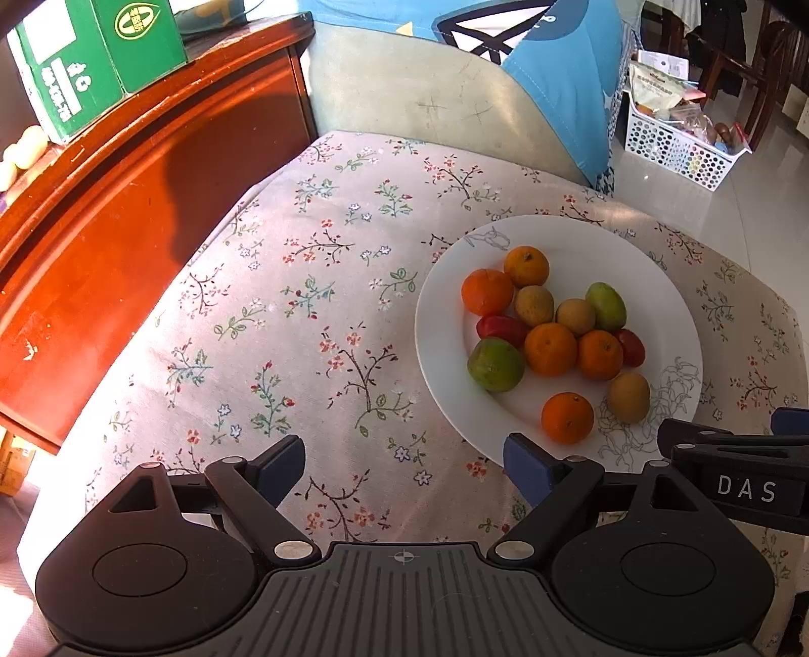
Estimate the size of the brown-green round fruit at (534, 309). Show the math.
True span: about 2.5 cm
Endpoints: (528, 285), (539, 324)
Apparent span = sqrt((539 - 528)^2 + (324 - 285)^2) = 41 px
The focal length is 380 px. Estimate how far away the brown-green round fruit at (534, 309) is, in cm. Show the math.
Depth = focal length * true span / apparent span = 380 * 2.5 / 41 = 23.2 cm
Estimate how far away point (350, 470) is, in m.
0.207
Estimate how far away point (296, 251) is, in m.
0.296
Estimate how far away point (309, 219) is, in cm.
31.0
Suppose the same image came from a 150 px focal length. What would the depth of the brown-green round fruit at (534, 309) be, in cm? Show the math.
Depth = focal length * true span / apparent span = 150 * 2.5 / 41 = 9.1 cm
